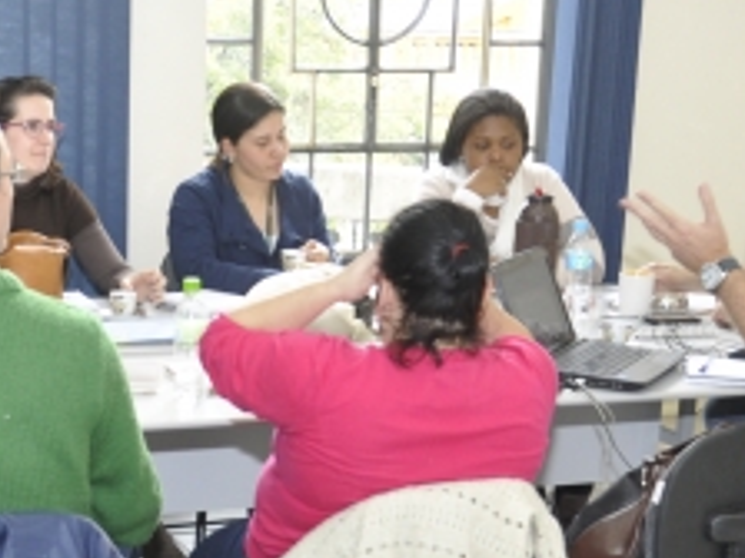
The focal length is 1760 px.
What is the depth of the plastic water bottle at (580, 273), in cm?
431.2
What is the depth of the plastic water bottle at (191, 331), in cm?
375.6
